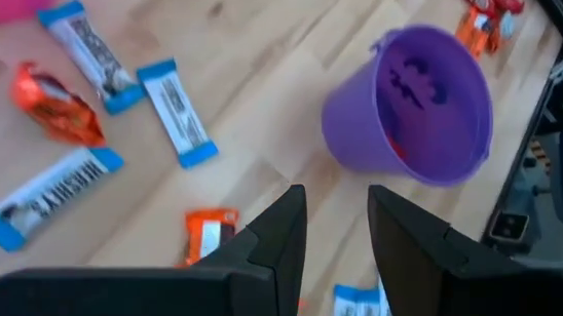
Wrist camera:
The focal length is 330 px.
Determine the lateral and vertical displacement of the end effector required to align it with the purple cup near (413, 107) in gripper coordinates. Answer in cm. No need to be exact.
11 to the right; 4 down
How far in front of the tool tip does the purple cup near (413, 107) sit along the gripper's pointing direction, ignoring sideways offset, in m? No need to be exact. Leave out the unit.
0.29
